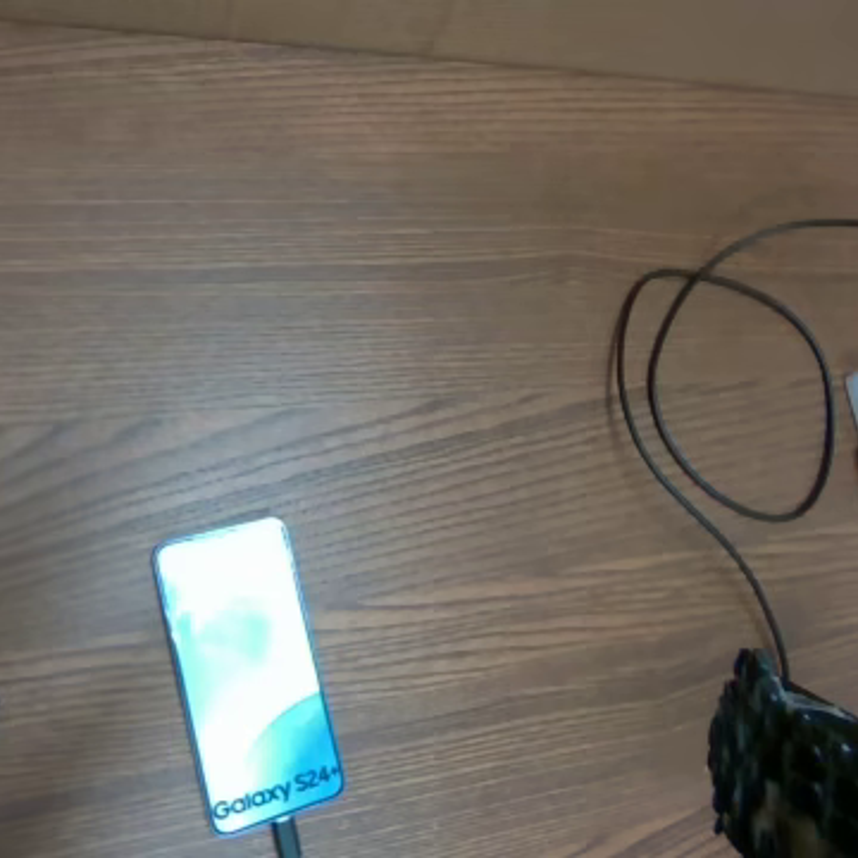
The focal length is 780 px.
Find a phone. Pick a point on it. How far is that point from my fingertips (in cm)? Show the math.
Where the fingertips would meet: pixel (352, 704), depth ≈ 9.5 cm
Phone: pixel (227, 580), depth ≈ 43.4 cm
Ahead = object depth - fingertip depth = 43.4 - 9.5 = 33.9 cm
Right of the fingertips ≈ -7.3 cm
Down from the fingertips ≈ 5.0 cm
Straight-line distance = √(ahead² + right² + down²) = √(33.9² + (-7.3)² + 5.0²) = 35.0 cm
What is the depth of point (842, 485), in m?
0.599
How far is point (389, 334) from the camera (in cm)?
50.7
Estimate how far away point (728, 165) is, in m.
0.635
